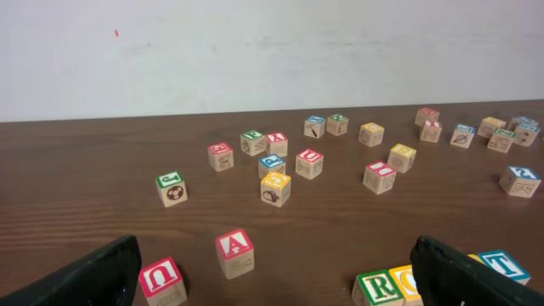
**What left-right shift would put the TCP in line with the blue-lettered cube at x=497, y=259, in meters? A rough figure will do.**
0.21 meters right

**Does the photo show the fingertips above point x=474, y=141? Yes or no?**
no

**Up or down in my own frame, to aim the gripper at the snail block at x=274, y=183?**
down

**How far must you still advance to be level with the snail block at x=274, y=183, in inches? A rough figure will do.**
9 inches

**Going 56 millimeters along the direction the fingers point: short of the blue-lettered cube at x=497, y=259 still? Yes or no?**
yes

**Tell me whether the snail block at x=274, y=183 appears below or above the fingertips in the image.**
above

